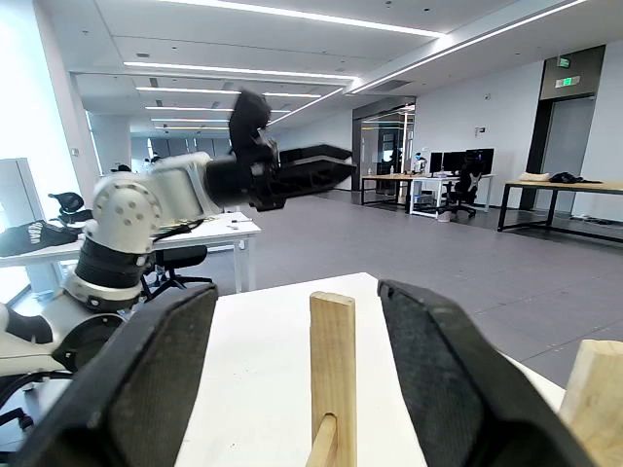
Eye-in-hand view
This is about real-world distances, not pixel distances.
As the crow flies, the spot at [27, 365] to the spot at [145, 257] is 14.6cm.
Relative to the spot at [153, 351], the spot at [145, 257] is further back by 25.3cm.
The z-distance from the camera to the spot at [60, 357] is 29.1cm.
Of the spot at [442, 349] and the spot at [27, 365], the shallower in depth is the spot at [442, 349].
The spot at [263, 381] appears at a camera distance of 48.2cm.
In this image, the depth of the spot at [236, 204] is roughly 29.9cm.
The Euclidean distance from the spot at [153, 351] to the spot at [60, 357] measures 32.2cm.
